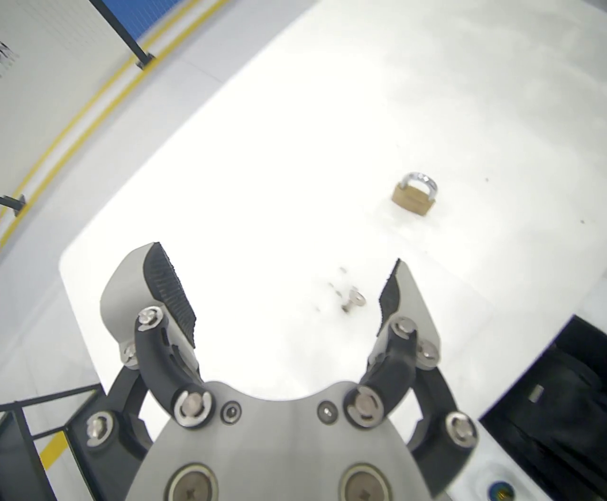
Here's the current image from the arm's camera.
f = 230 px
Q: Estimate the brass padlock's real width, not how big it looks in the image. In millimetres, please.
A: 41 millimeters or so.
